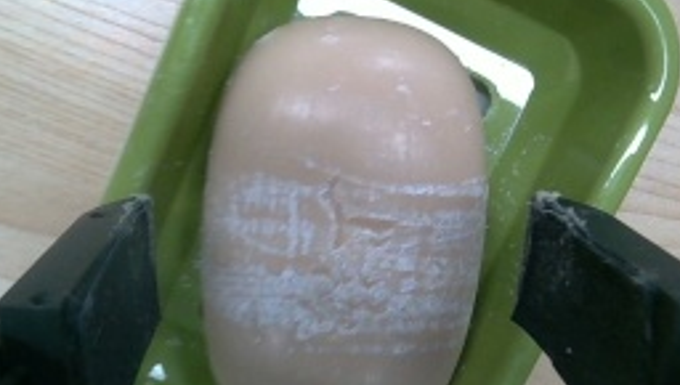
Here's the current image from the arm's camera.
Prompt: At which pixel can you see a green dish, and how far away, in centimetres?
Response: (625, 46), 12 cm

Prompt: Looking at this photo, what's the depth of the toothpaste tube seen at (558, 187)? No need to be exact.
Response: I don't see any toothpaste tube in this image.

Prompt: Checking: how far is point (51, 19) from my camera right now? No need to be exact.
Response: around 13 cm

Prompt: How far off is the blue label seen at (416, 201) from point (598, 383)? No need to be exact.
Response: I can't see the blue label here.

